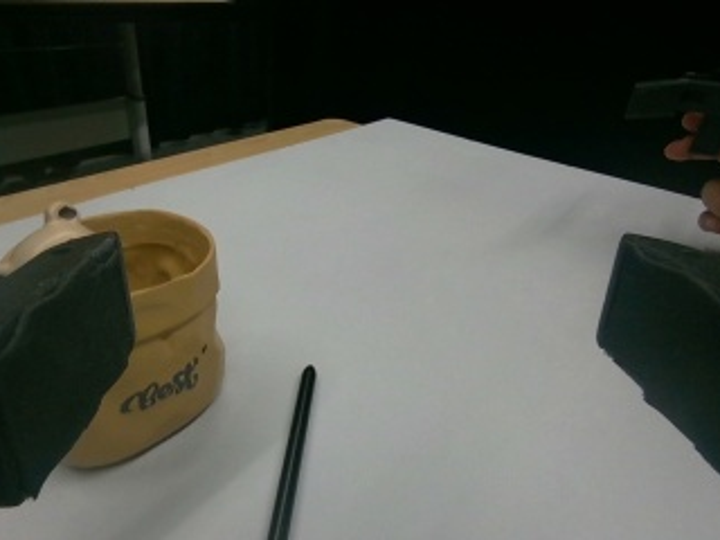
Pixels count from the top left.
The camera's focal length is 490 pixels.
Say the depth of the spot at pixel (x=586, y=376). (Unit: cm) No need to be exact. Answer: 27
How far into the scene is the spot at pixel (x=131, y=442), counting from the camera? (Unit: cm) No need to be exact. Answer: 18
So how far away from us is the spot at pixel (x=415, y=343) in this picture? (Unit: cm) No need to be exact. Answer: 28
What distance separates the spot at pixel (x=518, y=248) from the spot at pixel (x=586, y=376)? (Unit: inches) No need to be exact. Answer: 6
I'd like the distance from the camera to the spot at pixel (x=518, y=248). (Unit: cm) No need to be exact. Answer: 39
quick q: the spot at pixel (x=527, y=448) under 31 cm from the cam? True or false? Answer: True.
